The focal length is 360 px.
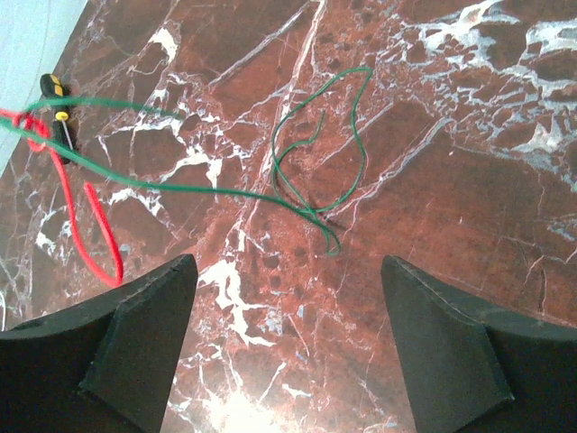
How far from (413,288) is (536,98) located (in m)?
0.172

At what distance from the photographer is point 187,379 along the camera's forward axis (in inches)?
11.15

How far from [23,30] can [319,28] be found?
0.506 m

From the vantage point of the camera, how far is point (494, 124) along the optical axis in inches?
8.32

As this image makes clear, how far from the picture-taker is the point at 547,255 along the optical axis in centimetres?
18.5

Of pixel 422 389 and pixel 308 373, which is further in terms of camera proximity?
pixel 308 373

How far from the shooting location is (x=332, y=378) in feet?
0.744

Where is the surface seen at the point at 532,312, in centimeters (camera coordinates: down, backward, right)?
(4.9, -18.3, 12.6)

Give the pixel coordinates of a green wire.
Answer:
(315, 170)

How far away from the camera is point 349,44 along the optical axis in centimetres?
27.5

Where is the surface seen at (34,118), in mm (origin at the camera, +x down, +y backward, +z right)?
(-152, -528, -387)

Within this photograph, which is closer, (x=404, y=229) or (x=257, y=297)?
(x=404, y=229)

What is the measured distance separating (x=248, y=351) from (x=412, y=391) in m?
0.192

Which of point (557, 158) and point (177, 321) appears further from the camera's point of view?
point (557, 158)

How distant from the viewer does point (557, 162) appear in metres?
0.191

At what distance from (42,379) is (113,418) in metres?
0.030

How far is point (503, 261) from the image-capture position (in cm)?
19.4

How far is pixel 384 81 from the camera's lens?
25.4 cm
